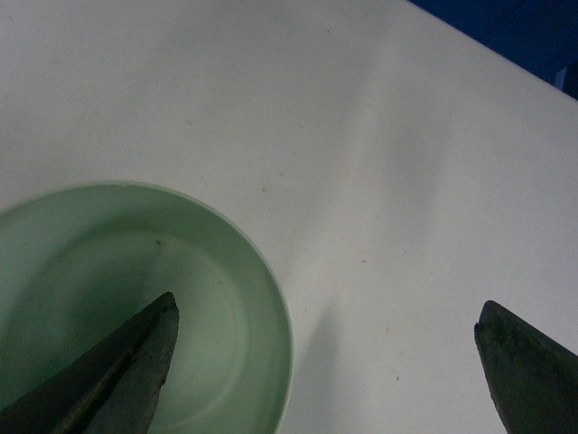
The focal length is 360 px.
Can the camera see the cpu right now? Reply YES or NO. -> NO
